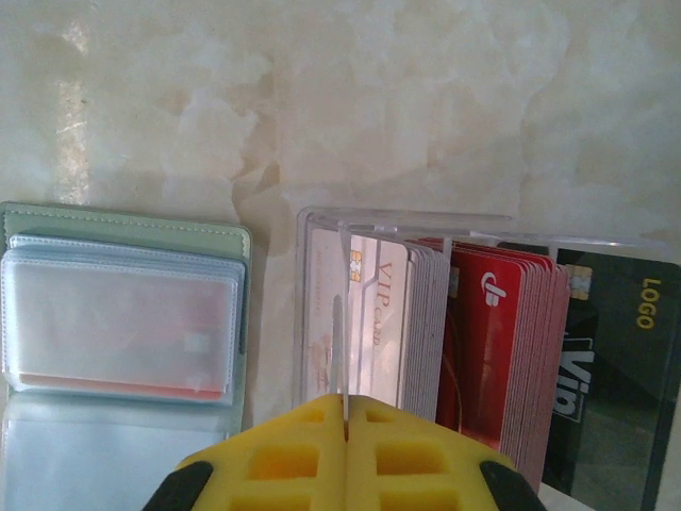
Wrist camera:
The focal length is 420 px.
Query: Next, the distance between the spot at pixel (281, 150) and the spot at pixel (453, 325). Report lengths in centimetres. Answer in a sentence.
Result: The segment joining the spot at pixel (281, 150) and the spot at pixel (453, 325) has a length of 10.0 centimeters.
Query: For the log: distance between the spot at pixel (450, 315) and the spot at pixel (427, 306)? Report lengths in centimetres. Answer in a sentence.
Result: The actual distance between the spot at pixel (450, 315) and the spot at pixel (427, 306) is close to 1.6 centimeters.
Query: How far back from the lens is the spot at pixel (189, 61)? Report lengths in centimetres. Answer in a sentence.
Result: The spot at pixel (189, 61) lies at roughly 16.9 centimeters from the camera.
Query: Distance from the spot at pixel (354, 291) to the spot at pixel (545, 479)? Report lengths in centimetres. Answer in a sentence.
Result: Going straight from the spot at pixel (545, 479) to the spot at pixel (354, 291) covers 9.6 centimeters.
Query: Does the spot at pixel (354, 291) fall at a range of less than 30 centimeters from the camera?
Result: yes
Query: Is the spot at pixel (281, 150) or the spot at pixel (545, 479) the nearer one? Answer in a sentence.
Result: Out of the spot at pixel (281, 150) and the spot at pixel (545, 479), closest to the camera is the spot at pixel (545, 479).
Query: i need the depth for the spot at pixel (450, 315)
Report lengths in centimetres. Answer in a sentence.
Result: The range from the camera to the spot at pixel (450, 315) is 14.5 centimeters.
